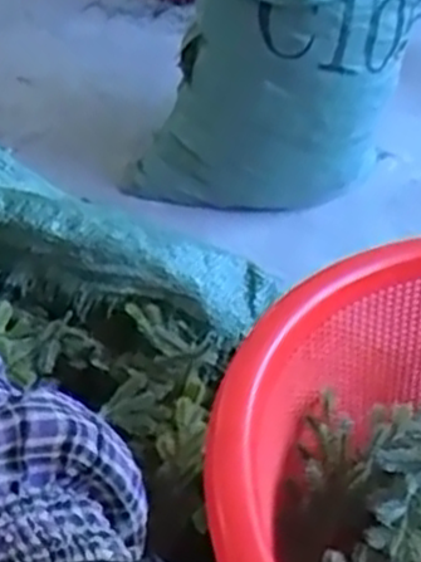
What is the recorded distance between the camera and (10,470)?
0.788 feet

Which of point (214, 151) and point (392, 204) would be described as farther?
point (392, 204)

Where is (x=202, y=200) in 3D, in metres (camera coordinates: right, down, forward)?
(-0.014, -0.145, 1.604)

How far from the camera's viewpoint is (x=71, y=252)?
68.6 cm

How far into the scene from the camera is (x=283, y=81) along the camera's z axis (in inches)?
54.35

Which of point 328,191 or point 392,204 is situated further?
point 392,204

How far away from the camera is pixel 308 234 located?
1592mm

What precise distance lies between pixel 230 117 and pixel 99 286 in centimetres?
81.6

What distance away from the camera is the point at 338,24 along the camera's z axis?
51.08 inches

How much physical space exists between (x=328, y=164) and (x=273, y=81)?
0.201m

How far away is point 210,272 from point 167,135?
0.927 metres

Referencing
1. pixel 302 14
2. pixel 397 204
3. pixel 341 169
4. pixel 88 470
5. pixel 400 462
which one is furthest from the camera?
pixel 397 204

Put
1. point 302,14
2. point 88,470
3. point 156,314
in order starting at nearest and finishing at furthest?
point 88,470
point 156,314
point 302,14

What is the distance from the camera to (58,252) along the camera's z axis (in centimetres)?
69.1

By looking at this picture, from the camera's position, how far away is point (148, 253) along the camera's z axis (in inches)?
27.36

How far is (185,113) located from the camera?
5.086ft

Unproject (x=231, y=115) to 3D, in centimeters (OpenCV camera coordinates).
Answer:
(3.4, -27.1, 145.8)

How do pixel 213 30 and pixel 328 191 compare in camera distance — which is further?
pixel 328 191

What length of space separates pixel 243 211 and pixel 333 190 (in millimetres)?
165

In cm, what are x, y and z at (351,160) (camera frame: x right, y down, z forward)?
(23.2, -20.0, 148.3)

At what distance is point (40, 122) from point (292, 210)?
0.616 meters

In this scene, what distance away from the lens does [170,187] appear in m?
1.580

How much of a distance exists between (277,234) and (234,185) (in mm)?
118
